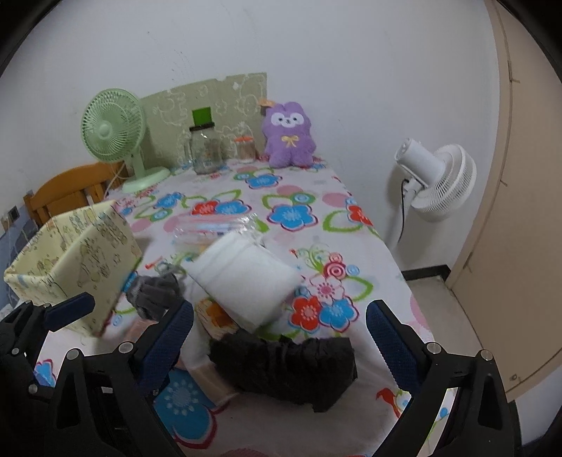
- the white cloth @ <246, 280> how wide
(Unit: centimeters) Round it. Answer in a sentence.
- A gripper closing on the white cloth @ <246, 280> needs an opening of about 6 centimeters.
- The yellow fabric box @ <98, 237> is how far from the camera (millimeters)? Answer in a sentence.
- From the viewpoint of this photo, the yellow fabric box @ <98, 237> is 188 millimeters away.
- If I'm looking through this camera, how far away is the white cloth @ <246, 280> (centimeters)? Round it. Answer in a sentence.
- The white cloth @ <246, 280> has a depth from the camera of 18 centimeters.
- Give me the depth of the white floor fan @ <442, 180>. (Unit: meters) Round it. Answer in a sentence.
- Measured from the camera, the white floor fan @ <442, 180> is 0.49 meters away.
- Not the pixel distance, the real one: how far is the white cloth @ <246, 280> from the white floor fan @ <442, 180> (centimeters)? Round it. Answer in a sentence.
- Taking depth into account, the white cloth @ <246, 280> and the white floor fan @ <442, 180> are 64 centimeters apart.
